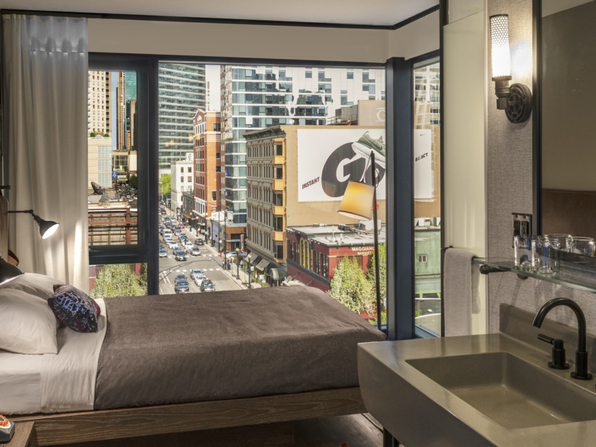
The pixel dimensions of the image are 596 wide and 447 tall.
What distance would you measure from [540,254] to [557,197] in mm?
253

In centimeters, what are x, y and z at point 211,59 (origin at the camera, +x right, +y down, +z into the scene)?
(-62, -118, 485)

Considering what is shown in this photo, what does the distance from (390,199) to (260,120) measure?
1.16 metres

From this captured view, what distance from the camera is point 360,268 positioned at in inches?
208

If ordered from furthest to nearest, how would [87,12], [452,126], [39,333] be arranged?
[87,12] > [452,126] > [39,333]

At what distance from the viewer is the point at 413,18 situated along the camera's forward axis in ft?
15.5

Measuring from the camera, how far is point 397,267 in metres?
5.09

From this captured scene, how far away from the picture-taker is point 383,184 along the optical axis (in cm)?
518

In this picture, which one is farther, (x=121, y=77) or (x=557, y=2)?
(x=121, y=77)

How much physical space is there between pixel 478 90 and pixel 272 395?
6.32ft

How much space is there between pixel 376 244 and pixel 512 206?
106 inches

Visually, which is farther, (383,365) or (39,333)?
(39,333)

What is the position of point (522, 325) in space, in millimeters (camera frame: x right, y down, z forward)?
(775, 352, 2294)

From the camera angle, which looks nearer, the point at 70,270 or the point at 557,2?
the point at 557,2

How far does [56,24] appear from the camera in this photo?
4481 mm

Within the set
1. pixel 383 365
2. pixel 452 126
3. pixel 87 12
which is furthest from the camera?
pixel 87 12

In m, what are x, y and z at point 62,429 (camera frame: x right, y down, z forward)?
(-0.99, 0.87, 2.85)

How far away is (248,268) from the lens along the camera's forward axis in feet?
17.3

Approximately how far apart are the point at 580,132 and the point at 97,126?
11.7ft

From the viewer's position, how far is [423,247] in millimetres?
4971

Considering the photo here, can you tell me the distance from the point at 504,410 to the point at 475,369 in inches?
8.2

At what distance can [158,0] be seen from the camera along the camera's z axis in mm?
4268

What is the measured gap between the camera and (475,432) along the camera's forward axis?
1.50 m
